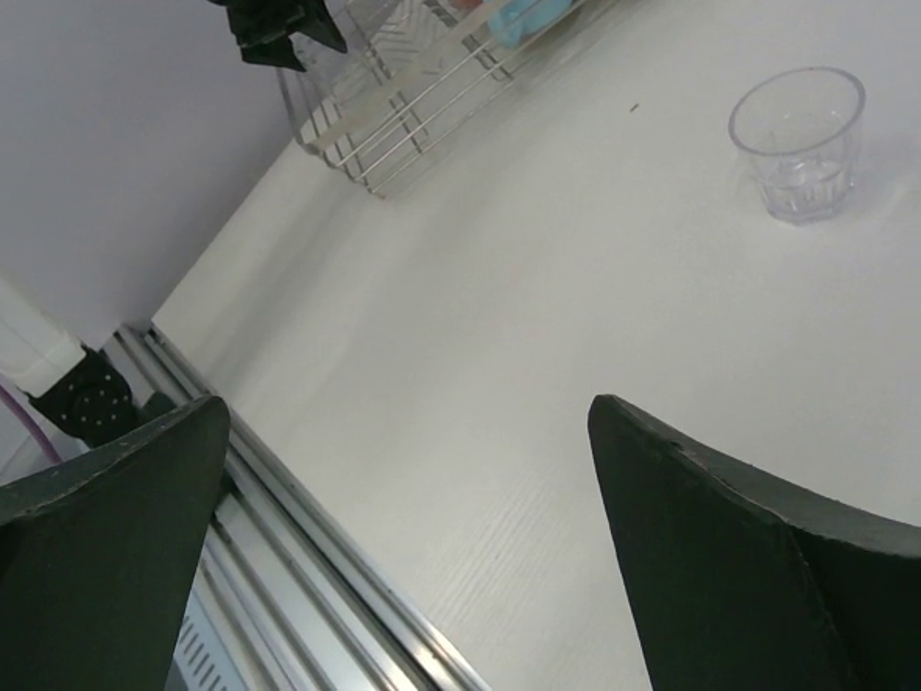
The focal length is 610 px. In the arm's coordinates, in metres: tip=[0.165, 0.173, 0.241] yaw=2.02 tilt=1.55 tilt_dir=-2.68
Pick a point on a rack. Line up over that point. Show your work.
Rack: pixel (371, 109)
Where the gripper would land: (660, 607)
Offset right in the picture: about -0.124 m
Offset up in the picture: about 0.397 m
Picture right, in the arm's axes = (cos(yaw), sin(yaw)) = (cos(2.02), sin(2.02)) = (-0.434, 0.901)
Picture up, in the arm's axes = (-sin(yaw), cos(yaw)) = (-0.901, -0.434)
Move = offset right * picture right + offset up * picture up = -0.124 * (-0.434, 0.901) + 0.397 * (-0.901, -0.434) = (-0.304, -0.284) m
New position = tip + move = (0.165, 0.173) + (-0.304, -0.284) = (-0.139, -0.111) m
Length of the move = sqrt((-0.304)^2 + (-0.284)^2) = 0.416 m
Lined up before the move (within 0.02 m)? 0.416 >= 0.02, so no
